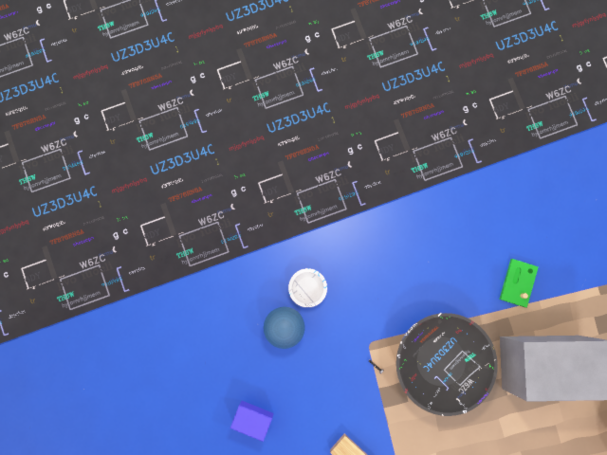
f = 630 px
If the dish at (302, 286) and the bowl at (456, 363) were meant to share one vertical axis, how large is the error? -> 21 centimetres
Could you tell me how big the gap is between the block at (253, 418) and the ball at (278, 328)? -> 9 centimetres
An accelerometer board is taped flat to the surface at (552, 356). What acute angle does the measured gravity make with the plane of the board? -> 90 degrees
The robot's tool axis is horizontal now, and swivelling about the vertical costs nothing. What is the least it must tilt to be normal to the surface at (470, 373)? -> 49 degrees
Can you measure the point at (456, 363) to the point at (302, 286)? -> 24 centimetres
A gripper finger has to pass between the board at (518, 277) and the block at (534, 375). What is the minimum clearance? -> 4 centimetres
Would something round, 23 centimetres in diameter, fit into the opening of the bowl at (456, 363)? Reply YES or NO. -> NO
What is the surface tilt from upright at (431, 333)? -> 50 degrees
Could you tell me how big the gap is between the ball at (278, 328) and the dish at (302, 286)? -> 1 centimetre
